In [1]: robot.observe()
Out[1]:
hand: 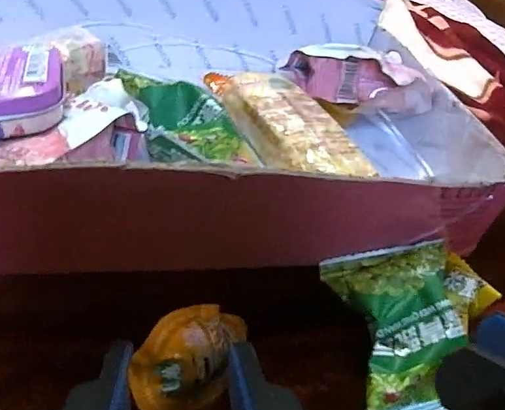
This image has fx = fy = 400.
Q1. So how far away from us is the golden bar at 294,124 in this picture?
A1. around 182mm

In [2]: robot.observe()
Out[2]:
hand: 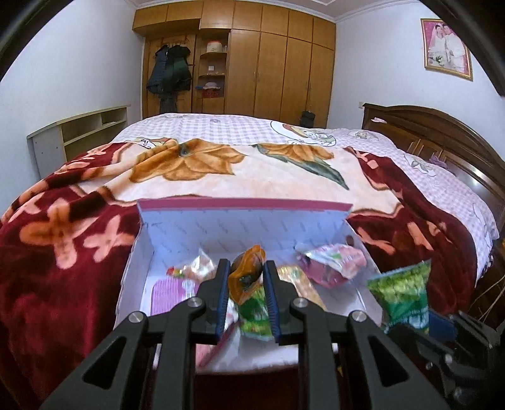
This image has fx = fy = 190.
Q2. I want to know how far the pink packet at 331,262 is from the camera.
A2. around 196mm

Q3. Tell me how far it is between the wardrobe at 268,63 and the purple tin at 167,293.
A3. around 2952mm

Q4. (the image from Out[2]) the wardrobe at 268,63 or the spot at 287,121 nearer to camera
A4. the wardrobe at 268,63

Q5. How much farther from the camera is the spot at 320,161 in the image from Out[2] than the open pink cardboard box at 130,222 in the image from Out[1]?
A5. 521mm

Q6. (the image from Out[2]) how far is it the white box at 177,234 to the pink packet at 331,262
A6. around 191mm

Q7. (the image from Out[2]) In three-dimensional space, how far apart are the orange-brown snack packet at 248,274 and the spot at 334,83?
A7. around 3300mm

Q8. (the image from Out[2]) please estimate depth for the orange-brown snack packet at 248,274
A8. around 108mm

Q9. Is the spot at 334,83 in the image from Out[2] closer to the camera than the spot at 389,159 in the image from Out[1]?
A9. no

